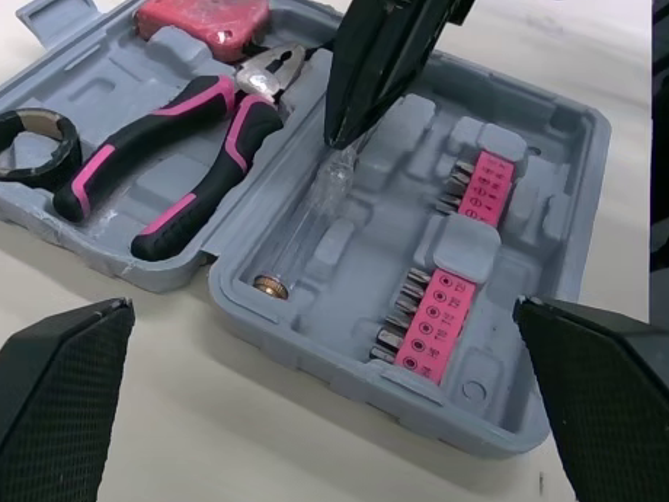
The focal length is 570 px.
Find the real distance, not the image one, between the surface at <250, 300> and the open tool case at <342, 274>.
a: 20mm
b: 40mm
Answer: b
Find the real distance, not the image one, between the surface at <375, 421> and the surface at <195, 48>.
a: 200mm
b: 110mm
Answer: a
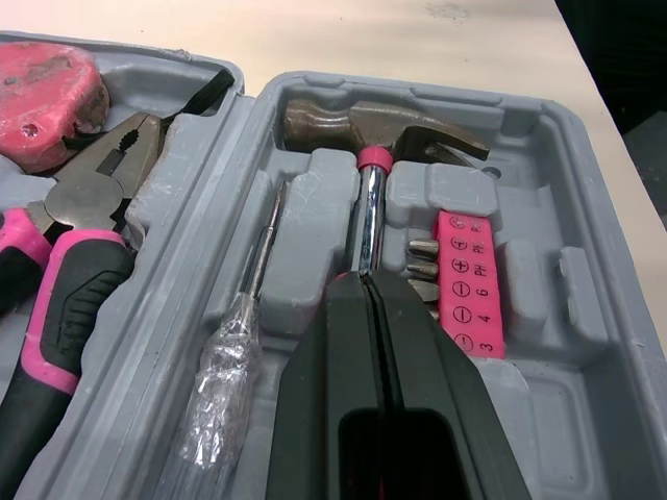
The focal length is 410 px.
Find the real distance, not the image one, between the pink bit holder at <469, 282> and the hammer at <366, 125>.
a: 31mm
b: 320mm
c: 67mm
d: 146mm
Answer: c
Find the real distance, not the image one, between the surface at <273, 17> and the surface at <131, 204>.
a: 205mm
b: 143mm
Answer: b
